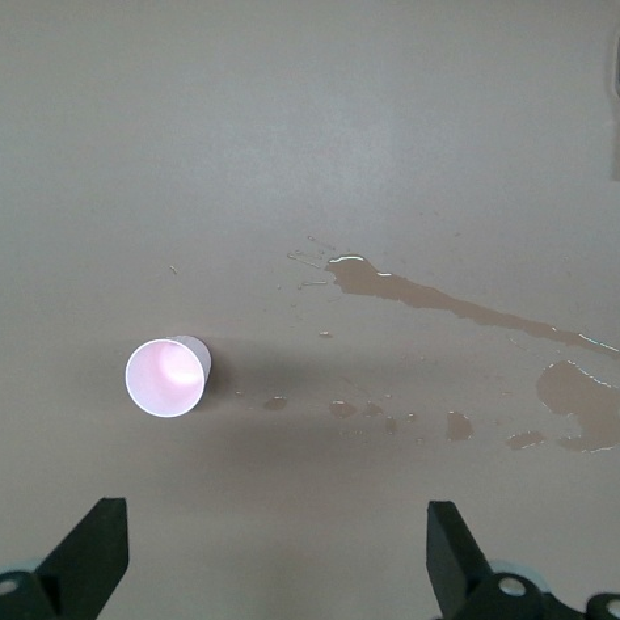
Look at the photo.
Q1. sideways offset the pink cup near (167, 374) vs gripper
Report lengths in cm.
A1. left by 14.9 cm

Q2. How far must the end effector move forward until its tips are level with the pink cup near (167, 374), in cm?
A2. around 38.8 cm

